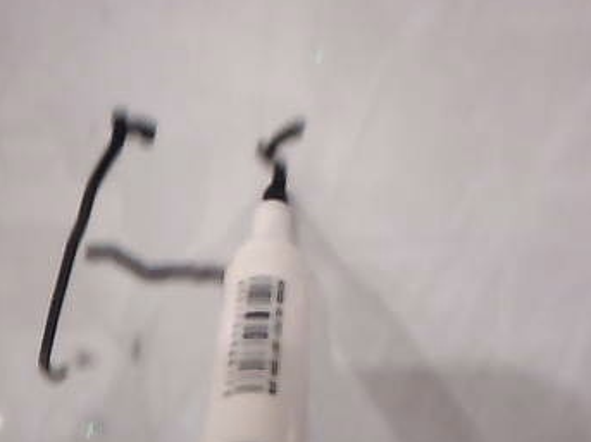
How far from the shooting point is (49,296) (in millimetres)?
179

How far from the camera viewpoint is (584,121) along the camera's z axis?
136 millimetres

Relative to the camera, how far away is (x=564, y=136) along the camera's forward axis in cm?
13.7

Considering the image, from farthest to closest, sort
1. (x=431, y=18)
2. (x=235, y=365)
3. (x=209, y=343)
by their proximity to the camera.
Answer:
(x=209, y=343)
(x=431, y=18)
(x=235, y=365)

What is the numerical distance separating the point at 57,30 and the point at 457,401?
0.361 ft

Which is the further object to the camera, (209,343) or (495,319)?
(209,343)

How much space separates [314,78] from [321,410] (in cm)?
6.8

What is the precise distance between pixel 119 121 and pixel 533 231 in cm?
8.5

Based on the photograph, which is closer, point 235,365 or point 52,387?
point 235,365

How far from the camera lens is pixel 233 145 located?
15.7 centimetres

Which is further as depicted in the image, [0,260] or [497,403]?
[0,260]

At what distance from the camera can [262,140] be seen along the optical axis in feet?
0.51

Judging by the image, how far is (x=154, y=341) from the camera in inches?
6.79

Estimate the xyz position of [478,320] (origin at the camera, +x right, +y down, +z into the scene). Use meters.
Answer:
(0.035, 0.019, 0.148)

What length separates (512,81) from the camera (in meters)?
0.14

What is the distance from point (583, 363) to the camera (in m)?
0.14

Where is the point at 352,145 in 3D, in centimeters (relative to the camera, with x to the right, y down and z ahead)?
(1.1, -1.4, 15.0)

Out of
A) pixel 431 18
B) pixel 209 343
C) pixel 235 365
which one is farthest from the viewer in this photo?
pixel 209 343

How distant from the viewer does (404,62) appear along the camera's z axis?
14.4 centimetres

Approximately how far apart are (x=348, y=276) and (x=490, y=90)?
44 mm

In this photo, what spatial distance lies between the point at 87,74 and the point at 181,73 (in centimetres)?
2.1

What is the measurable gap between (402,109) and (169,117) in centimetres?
4.7

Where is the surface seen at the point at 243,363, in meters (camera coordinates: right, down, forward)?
(-0.008, 0.021, 0.114)
